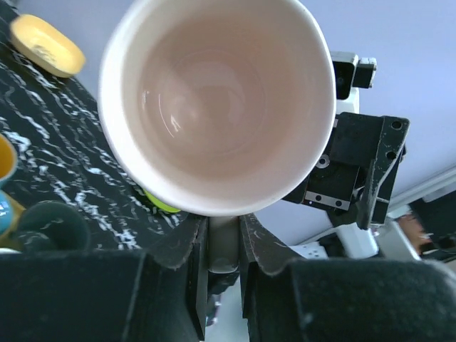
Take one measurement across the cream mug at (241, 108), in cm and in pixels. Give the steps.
True size ≈ 8.1 cm
Opposite edges: (99, 108), (335, 108)
Apparent size = 335 − 99 = 236 px
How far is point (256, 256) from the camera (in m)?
0.08
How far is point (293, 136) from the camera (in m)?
0.12
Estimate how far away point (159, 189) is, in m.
0.10
